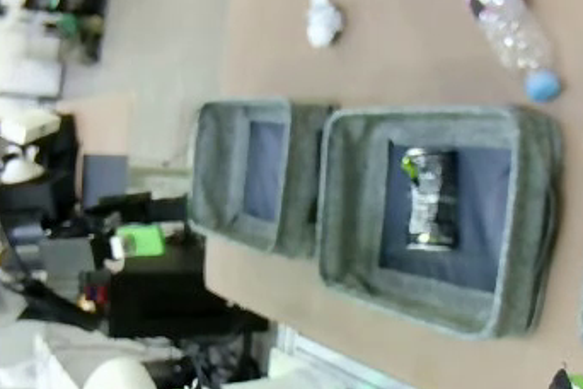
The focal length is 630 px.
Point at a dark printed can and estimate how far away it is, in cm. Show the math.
Location: (428, 168)
Edge pixels: (428, 148), (432, 249)
Apparent size = √((432 - 428)² + (249 - 148)²) = 101 px
Actual size ≈ 11.0 cm
Distance = focal length · actual size / apparent size = 630 · 11.0 / 101 = 68.6 cm
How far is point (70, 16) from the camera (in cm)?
495.3
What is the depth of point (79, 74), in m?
5.537
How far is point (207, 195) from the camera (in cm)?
106.9
